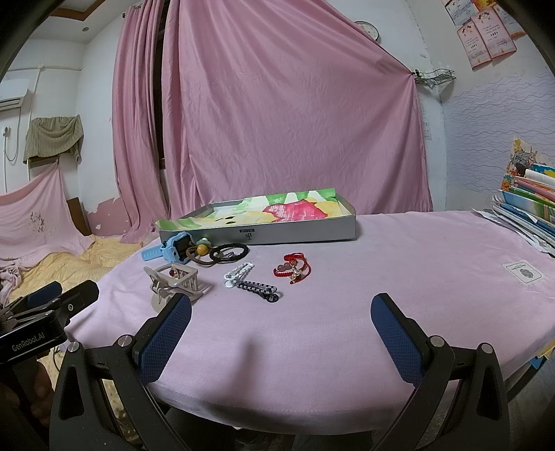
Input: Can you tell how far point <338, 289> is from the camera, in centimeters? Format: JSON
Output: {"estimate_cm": 19.9}
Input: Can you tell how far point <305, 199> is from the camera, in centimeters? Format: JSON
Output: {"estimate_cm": 51.4}
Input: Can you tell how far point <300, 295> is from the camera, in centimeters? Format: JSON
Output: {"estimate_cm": 19.8}
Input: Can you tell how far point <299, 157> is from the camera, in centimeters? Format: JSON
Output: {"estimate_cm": 106.6}
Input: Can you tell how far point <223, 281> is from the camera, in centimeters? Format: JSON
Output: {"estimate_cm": 23.5}
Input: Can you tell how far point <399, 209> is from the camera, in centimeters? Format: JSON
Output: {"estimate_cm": 106.3}
